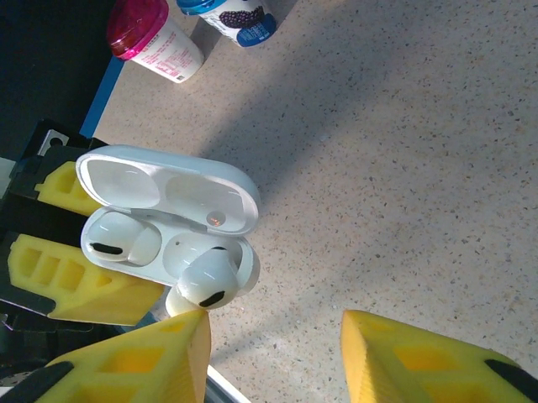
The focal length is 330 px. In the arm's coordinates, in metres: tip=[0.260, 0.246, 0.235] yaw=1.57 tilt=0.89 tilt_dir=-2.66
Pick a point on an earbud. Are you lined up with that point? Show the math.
Earbud: pixel (204, 284)
Spot straight below the gripper: (406, 312)
Gap right in the image ≈ -0.016 m
Gap up in the image ≈ 0.012 m
Image right, in the arm's axes = (cos(yaw), sin(yaw)) = (cos(1.57), sin(1.57)) = (0.001, 1.000)
Image up, in the arm's axes = (-sin(yaw), cos(yaw)) = (-1.000, 0.001)
Move = gap right × image right + gap up × image up = -0.016 × (0.001, 1.000) + 0.012 × (-1.000, 0.001) = (-0.012, -0.016) m
Goal = tip + move = (0.260, 0.246) + (-0.012, -0.016) = (0.248, 0.230) m
Length of the move = √((-0.012)² + (-0.016)²) = 0.02000 m
Lined up (within 0.02 m)? 0.02000 ≥ 0.02, so no
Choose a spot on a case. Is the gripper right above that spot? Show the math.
Case: pixel (168, 227)
Spot straight below the gripper: (406, 312)
Gap right in the image ≈ -0.033 m
Gap up in the image ≈ 0.031 m
Image right, in the arm's axes = (cos(yaw), sin(yaw)) = (cos(1.57), sin(1.57)) = (0.001, 1.000)
Image up, in the arm's axes = (-sin(yaw), cos(yaw)) = (-1.000, 0.001)
Move = gap right × image right + gap up × image up = -0.033 × (0.001, 1.000) + 0.031 × (-1.000, 0.001) = (-0.031, -0.033) m
Goal = tip + move = (0.260, 0.246) + (-0.031, -0.033) = (0.229, 0.213) m
Length of the move = √((-0.031)² + (-0.033)²) = 0.045 m
Lined up (within 0.02 m)? 0.045 ≥ 0.02, so no
